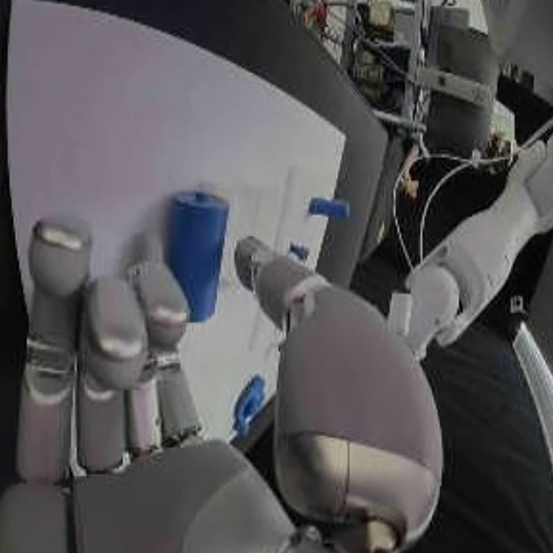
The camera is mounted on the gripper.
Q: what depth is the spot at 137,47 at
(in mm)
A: ~96 mm.
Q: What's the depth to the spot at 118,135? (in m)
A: ~0.10 m.
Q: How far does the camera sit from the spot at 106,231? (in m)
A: ~0.11 m.
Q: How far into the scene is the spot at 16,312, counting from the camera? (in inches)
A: ~3 in.
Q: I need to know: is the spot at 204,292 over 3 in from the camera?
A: Yes.
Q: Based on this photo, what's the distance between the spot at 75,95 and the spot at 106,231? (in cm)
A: ~6 cm.
